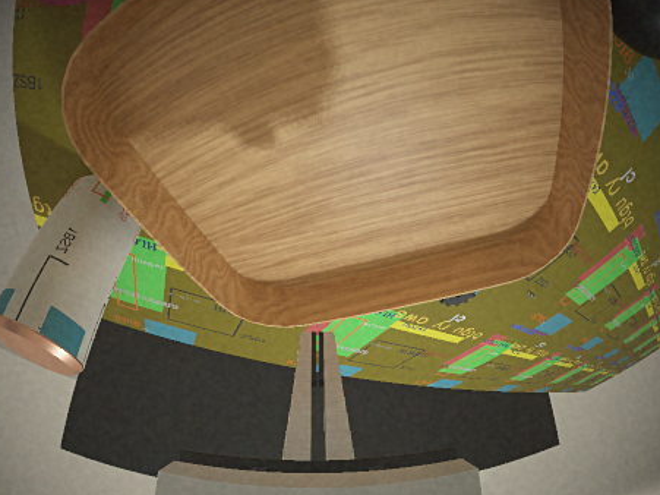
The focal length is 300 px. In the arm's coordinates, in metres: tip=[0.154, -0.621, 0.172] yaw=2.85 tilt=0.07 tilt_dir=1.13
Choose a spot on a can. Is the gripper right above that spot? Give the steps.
Can: pixel (66, 278)
Going straight down, the gripper lands at: (317, 203)
Error right in the picture: about -0.131 m
Error up in the picture: about 0.025 m, after correcting for the viewing angle (in raw pixels, the point is below the landing spot)
Picture right, in the arm's axes = (cos(yaw), sin(yaw)) = (cos(2.85), sin(2.85)) = (-0.958, 0.287)
Picture up, in the arm's axes = (-sin(yaw), cos(yaw)) = (-0.287, -0.958)
Move = error right * picture right + error up * picture up = -0.131 * (-0.958, 0.287) + 0.025 * (-0.287, -0.958) = (0.118, -0.062) m
Target = tip + move = (0.154, -0.621) + (0.118, -0.062) = (0.272, -0.683) m
Length of the move = sqrt(0.118^2 + (-0.062)^2) = 0.133 m
Lined up (within 0.02 m)? 0.133 >= 0.02, so no
